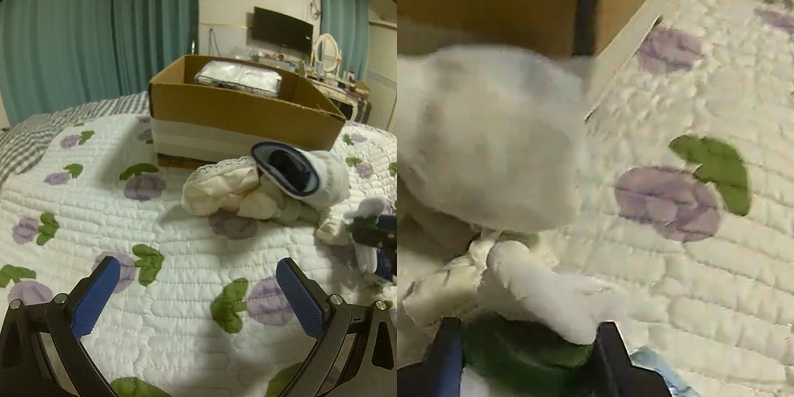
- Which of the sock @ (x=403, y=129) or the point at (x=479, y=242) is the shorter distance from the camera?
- The sock @ (x=403, y=129)
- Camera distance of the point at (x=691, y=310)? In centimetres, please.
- 16.1 cm
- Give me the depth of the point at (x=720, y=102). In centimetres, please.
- 23.0 cm
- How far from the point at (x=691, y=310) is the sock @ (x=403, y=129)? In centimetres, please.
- 12.2 cm
